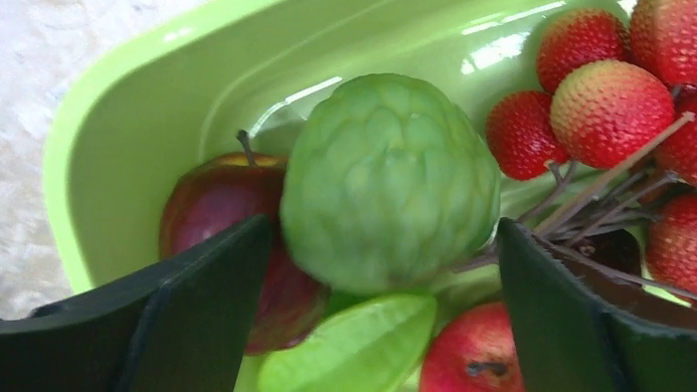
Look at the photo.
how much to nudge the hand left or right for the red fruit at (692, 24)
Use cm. Best guess: 9.8 cm to the right.
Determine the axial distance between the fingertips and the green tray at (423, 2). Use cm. Approximately 7.7 cm.
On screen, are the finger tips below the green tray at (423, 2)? Yes.
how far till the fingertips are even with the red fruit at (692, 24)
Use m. About 0.038 m, forward only.
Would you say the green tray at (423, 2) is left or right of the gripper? My answer: right.
